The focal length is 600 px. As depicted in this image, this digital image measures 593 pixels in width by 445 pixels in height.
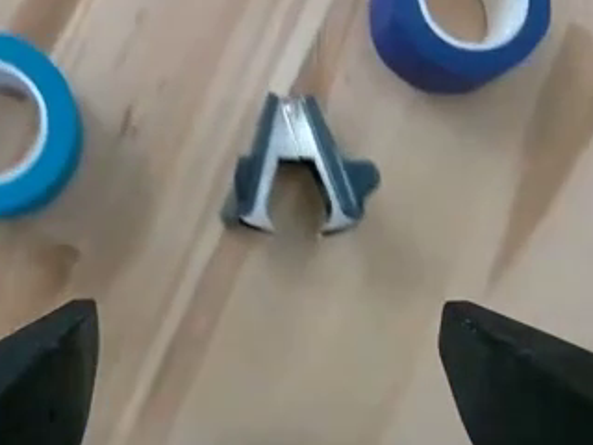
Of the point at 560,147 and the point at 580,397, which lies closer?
the point at 580,397

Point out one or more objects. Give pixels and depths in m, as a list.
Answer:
- purple-blue tape roll [460, 2]: 0.259 m
- grey staple remover [290, 136]: 0.223 m

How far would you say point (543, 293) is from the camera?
260 mm

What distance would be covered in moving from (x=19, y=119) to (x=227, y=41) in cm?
8.6

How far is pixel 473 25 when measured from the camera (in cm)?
26.0

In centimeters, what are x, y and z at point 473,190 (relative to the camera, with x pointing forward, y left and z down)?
(25.6, -7.0, -1.3)

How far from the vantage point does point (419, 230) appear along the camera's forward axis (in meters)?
0.25

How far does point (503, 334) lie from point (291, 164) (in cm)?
14.2

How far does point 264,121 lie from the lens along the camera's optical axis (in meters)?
0.22

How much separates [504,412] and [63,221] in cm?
17.3

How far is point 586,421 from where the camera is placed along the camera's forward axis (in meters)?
0.07

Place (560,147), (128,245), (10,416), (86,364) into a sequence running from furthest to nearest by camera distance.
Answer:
(560,147)
(128,245)
(86,364)
(10,416)

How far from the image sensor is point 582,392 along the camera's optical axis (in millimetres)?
75

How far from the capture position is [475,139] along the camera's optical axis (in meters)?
0.26

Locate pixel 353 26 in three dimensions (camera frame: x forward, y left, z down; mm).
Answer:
(249, -22, -79)

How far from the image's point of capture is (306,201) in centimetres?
23.8

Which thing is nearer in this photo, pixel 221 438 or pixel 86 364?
pixel 86 364

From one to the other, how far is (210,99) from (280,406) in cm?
12.2
